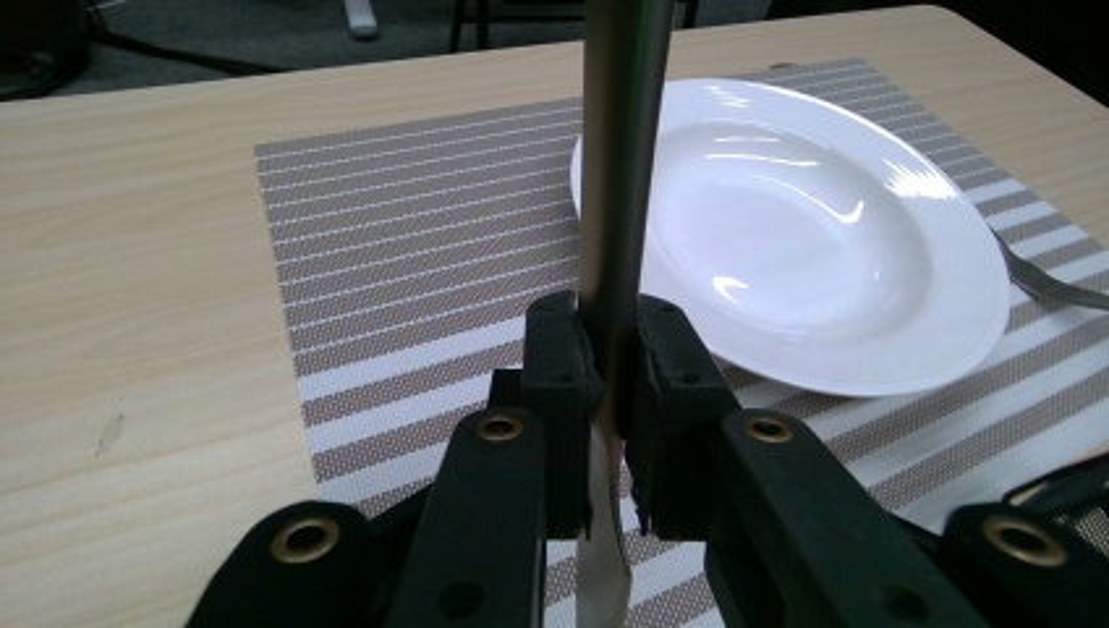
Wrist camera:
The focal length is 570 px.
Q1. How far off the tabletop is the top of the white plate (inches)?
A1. 1.4 inches.

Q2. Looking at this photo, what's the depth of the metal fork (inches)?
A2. 12.4 inches.

